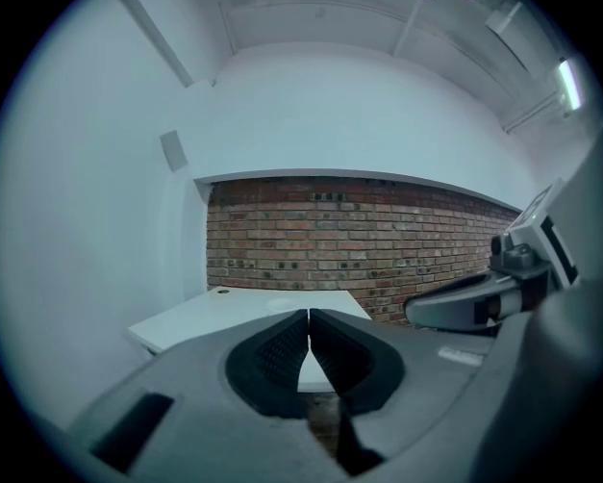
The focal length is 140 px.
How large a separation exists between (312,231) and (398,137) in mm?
795

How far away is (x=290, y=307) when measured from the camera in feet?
1.44

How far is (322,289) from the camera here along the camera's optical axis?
80.9 centimetres

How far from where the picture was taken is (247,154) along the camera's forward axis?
27.34 inches

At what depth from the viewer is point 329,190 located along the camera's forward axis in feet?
2.73

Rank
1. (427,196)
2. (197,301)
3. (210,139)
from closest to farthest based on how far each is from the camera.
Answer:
(197,301)
(210,139)
(427,196)

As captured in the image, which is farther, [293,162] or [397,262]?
[397,262]

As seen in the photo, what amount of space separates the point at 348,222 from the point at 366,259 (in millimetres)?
242

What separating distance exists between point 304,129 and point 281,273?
2.712 ft

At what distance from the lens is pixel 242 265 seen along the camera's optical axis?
825 millimetres

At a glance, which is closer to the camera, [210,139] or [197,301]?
[197,301]

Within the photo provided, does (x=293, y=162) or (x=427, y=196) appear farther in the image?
(x=427, y=196)

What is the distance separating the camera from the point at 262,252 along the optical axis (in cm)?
82.6

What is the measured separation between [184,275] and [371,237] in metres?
1.09

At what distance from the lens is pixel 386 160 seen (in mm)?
678

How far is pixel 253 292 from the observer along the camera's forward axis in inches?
29.61

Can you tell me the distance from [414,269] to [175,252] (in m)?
1.42

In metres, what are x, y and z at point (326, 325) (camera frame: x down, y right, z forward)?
(0.057, 0.017, 0.089)

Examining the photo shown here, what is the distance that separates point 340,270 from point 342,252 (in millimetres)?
106

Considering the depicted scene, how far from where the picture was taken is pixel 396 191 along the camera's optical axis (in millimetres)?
821

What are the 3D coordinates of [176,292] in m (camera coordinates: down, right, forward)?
(0.280, -0.680, 0.622)

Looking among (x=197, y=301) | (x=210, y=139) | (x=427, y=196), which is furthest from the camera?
(x=427, y=196)

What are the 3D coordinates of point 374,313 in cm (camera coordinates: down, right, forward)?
(44.8, 45.5, 79.6)
